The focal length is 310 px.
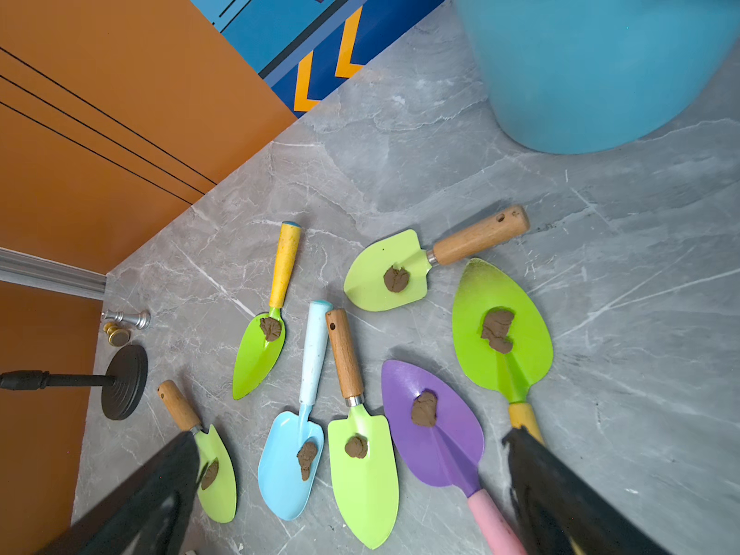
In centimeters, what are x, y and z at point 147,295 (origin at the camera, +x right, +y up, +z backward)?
(-42.4, -3.2, -56.7)

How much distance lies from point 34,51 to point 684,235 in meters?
0.671

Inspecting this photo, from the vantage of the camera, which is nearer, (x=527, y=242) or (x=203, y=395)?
(x=527, y=242)

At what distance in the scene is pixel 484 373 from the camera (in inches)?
10.44

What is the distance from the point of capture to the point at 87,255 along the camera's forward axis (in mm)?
631

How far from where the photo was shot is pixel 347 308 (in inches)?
13.82

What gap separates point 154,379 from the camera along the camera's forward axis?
0.486 meters

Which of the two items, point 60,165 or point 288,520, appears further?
point 60,165

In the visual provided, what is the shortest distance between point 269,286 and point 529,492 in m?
0.379

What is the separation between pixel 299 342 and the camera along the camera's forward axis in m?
0.368

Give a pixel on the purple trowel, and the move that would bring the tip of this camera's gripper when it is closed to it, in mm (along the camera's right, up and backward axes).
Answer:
(433,432), offset (58, -74, -176)

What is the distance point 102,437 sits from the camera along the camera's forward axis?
512 mm

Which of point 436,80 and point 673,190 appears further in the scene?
point 436,80

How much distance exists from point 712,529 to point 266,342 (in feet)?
1.276

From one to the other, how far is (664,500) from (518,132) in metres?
0.267

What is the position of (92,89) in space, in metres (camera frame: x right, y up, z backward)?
(-0.372, 0.235, -0.391)

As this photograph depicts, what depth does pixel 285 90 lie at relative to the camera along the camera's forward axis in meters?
0.465

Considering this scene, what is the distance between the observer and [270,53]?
16.53 inches
